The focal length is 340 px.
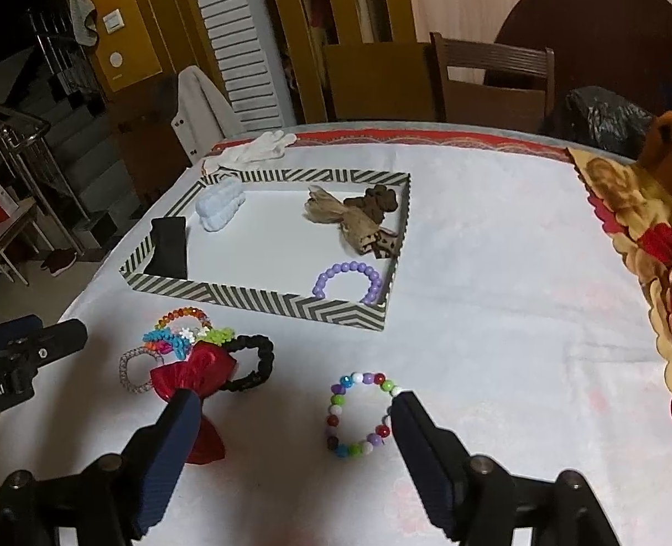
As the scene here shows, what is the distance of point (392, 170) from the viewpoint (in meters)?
0.508

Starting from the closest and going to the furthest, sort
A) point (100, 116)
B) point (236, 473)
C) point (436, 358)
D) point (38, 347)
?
point (38, 347) < point (236, 473) < point (436, 358) < point (100, 116)

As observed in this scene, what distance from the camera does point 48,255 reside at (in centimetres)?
197.2

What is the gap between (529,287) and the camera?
31.8cm

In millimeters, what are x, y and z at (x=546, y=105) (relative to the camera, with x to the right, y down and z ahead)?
(659, -522, 800)

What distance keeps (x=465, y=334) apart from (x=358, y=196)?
0.243 metres

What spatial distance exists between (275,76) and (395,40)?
46.0 centimetres

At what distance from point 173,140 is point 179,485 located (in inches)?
45.39

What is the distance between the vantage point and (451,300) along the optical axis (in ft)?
1.046

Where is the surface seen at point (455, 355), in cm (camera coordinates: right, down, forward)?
(10.5, 6.9, 27.5)

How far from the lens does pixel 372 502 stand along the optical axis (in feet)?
0.650

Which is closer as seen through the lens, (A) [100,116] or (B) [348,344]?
(B) [348,344]

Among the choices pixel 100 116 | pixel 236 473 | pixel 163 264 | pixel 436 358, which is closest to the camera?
pixel 236 473

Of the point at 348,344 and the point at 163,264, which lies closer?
the point at 348,344

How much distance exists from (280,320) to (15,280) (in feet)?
10.031

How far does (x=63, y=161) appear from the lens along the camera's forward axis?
1.945 meters

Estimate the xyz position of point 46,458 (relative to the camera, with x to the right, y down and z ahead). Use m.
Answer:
(-0.305, 0.193, 0.220)

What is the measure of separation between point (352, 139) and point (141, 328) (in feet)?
1.599

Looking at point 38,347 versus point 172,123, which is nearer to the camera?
point 38,347

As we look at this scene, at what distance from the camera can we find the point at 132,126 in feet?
3.315

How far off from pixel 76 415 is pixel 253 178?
40.5 centimetres

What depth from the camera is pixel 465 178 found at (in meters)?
0.472

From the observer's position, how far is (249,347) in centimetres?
30.1
